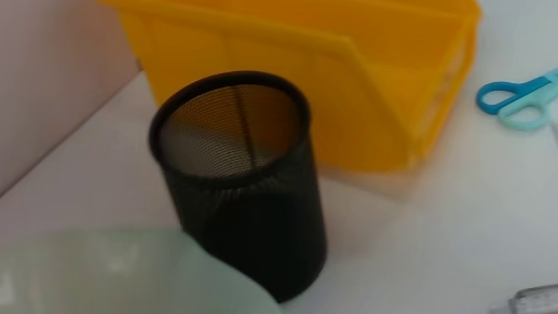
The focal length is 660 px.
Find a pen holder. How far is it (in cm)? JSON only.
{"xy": [244, 193], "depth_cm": 30.4}
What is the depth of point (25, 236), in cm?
41.7
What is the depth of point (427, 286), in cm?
35.8
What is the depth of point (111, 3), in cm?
40.8
